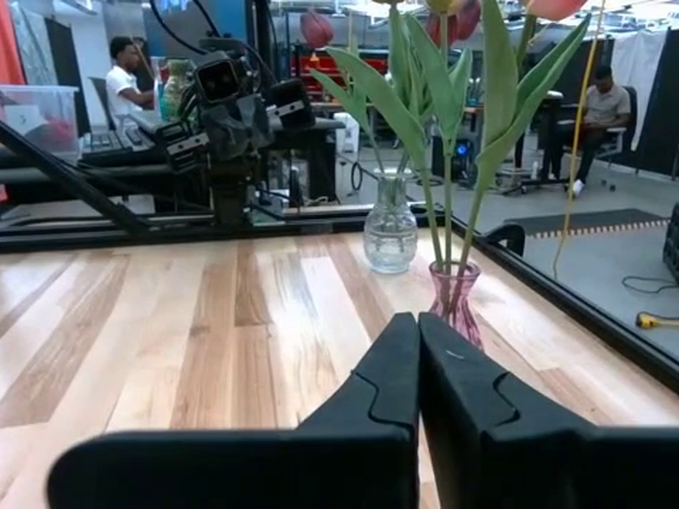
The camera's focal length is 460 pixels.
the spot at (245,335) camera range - 0.47 m.
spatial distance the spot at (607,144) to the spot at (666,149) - 0.75 m.
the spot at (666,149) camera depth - 5.08 m.
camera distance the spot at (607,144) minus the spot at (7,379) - 4.66 m.
